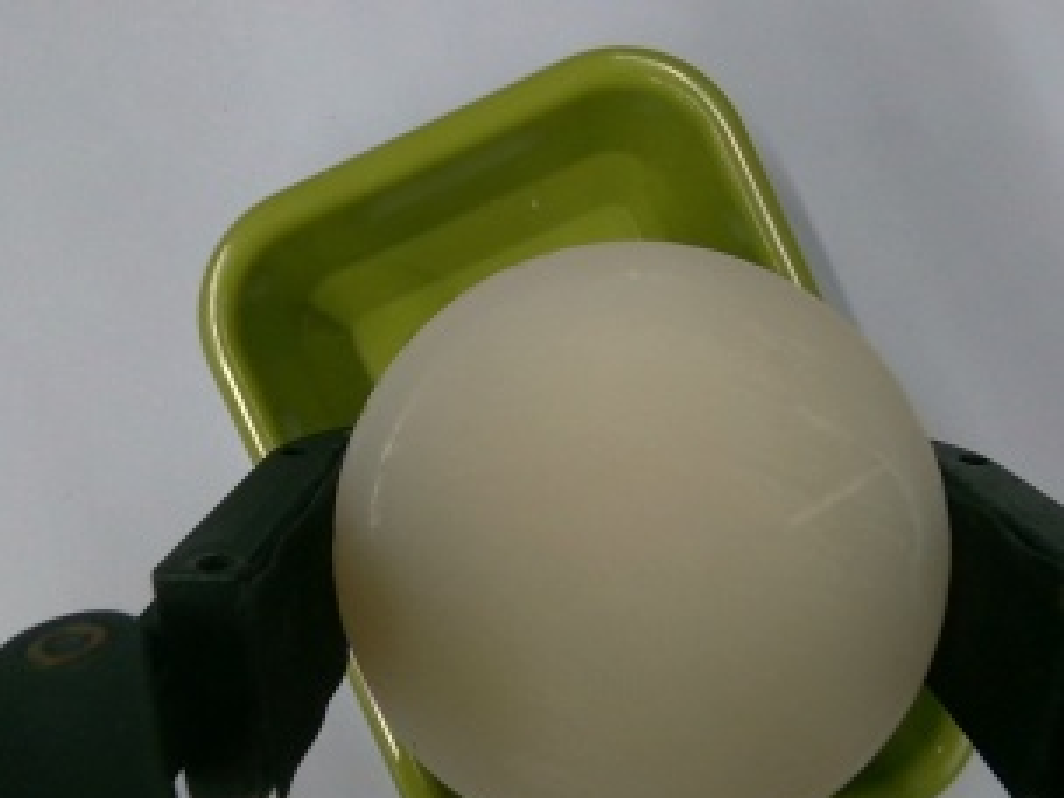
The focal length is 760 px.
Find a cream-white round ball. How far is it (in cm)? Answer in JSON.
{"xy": [642, 523], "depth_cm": 7.3}
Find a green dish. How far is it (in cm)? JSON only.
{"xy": [603, 152], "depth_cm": 13.5}
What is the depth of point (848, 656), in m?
0.08
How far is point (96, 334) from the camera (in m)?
0.16
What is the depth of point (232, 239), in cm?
11.9
